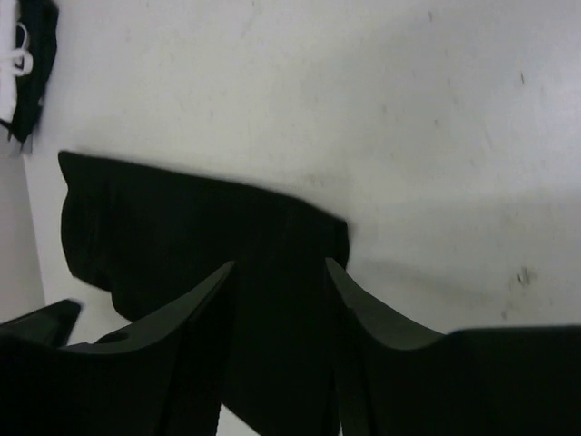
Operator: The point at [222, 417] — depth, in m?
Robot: 0.299m
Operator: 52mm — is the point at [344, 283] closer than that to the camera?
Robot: No
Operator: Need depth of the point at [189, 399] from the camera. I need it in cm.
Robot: 8.6cm
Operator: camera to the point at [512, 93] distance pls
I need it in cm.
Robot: 14.0cm
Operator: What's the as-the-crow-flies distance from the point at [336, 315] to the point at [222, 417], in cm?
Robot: 23.3cm
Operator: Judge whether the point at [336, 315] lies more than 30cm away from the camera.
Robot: No
